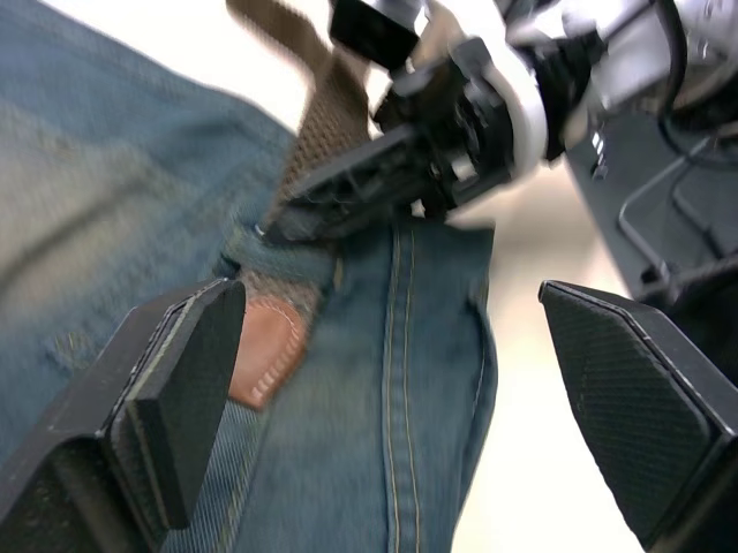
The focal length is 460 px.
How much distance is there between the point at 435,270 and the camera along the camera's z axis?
0.22 metres

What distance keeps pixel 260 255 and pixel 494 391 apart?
0.12 meters

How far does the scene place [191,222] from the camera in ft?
0.66

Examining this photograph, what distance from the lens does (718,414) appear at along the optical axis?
0.06m

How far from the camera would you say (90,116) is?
23.5 centimetres

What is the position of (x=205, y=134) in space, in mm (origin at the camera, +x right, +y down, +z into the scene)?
(-84, -74, 237)

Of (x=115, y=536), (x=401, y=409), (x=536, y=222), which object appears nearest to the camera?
(x=115, y=536)

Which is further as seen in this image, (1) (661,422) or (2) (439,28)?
(2) (439,28)

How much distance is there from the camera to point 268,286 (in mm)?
185

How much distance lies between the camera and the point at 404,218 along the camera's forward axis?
221mm

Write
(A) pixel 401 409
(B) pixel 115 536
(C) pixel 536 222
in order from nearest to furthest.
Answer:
(B) pixel 115 536 < (A) pixel 401 409 < (C) pixel 536 222

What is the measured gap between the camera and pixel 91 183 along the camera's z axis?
0.20 metres

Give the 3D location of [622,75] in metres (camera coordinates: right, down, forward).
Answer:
(0.112, -0.088, 0.197)

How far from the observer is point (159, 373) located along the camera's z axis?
0.06 meters

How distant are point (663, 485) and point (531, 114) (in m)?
0.15

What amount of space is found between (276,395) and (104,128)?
168mm

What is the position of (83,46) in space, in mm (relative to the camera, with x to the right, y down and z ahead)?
(-167, -135, 266)

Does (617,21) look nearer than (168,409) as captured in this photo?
No

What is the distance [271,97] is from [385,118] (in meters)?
0.11

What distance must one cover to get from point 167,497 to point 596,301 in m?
0.08

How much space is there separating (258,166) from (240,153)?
0.01m

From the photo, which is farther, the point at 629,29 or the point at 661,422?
the point at 629,29

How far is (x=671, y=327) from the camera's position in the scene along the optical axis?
0.07 metres
